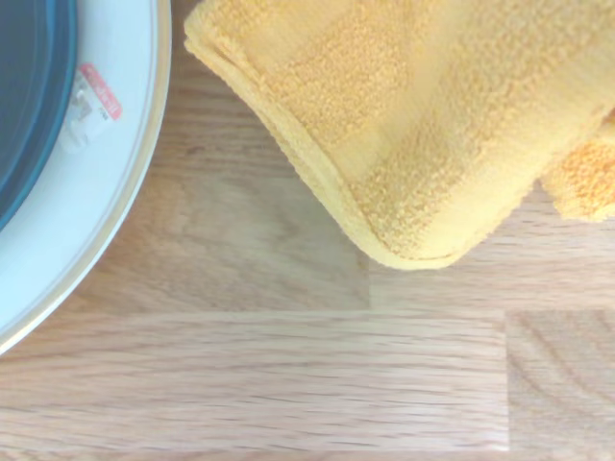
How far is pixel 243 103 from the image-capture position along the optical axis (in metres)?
0.22

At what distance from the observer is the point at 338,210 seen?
0.19m

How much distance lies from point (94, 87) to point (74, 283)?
68mm

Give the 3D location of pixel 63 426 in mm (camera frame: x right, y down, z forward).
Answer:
(-92, 71, 213)

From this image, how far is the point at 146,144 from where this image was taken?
197 mm

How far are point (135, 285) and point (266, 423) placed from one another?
0.07 metres

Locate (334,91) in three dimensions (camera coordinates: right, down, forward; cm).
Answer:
(0.6, -4.7, 18.9)

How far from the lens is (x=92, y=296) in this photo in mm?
216

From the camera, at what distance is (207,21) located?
191 millimetres

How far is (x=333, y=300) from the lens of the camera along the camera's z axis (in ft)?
0.71

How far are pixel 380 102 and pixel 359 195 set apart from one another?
1.20 inches

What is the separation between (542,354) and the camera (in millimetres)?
215

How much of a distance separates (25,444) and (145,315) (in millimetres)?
64

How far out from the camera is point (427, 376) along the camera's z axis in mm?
214

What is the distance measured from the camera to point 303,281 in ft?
0.71

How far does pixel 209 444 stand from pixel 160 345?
4.0 centimetres

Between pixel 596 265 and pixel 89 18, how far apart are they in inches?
7.98

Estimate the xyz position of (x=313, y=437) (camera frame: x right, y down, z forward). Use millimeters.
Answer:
(-1, 75, 213)
